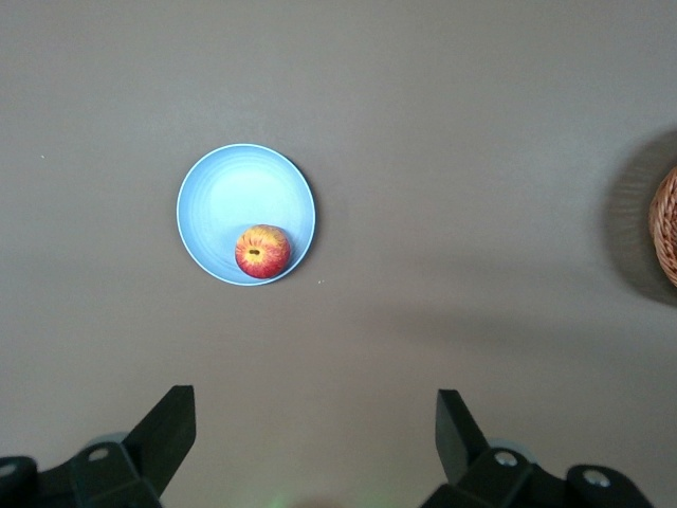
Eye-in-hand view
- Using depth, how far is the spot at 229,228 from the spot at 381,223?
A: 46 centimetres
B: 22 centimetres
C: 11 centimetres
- B
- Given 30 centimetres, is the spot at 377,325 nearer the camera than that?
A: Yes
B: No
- B
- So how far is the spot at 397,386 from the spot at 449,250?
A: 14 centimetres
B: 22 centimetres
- B
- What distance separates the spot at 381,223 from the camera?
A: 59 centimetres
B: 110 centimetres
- A
